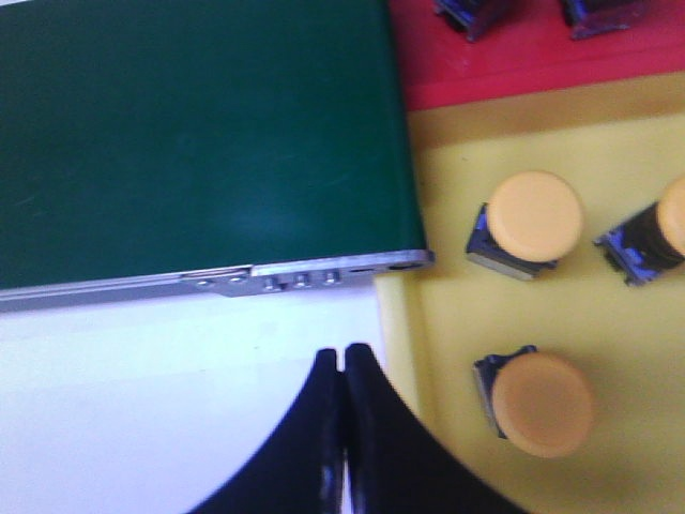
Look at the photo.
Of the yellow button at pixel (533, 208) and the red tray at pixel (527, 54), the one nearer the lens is the yellow button.
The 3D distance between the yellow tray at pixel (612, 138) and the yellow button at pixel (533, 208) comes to 5 in.
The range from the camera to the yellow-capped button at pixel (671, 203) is 8 in.
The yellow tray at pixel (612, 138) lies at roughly 12 in from the camera.
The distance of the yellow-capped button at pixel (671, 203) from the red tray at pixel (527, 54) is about 5 in.
